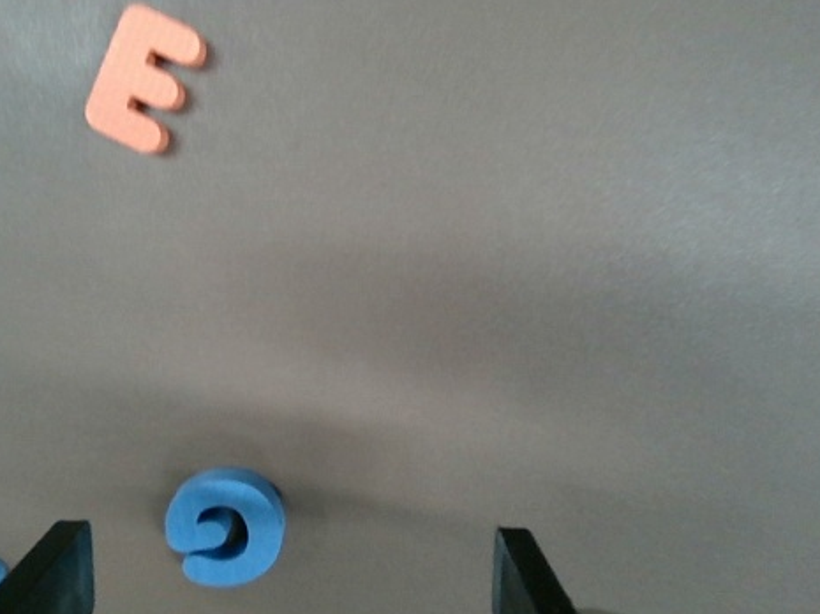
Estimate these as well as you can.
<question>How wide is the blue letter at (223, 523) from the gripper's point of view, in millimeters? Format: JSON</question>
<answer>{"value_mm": 33}</answer>
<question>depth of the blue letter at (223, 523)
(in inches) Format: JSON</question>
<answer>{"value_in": 7.4}</answer>
